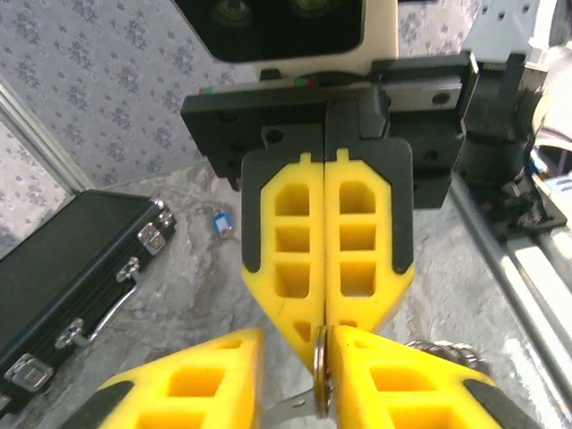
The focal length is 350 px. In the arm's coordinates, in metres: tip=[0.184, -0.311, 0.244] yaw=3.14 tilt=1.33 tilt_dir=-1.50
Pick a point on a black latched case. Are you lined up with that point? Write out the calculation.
Black latched case: pixel (68, 277)
Spot straight below the gripper: (300, 355)
Error right in the image: about -0.328 m
Error up in the image: about 0.219 m
Image right, in the arm's axes = (cos(yaw), sin(yaw)) = (cos(3.14), sin(3.14)) = (-1.000, 0.002)
Image up, in the arm's axes = (-sin(yaw), cos(yaw)) = (-0.002, -1.000)
Move = error right * image right + error up * image up = -0.328 * (-1.000, 0.002) + 0.219 * (-0.002, -1.000) = (0.328, -0.220) m
Target = tip + move = (0.184, -0.311) + (0.328, -0.220) = (0.512, -0.531) m
Distance to move = sqrt(0.328^2 + (-0.220)^2) = 0.395 m
Lined up (within 0.02 m)? 0.395 >= 0.02, so no
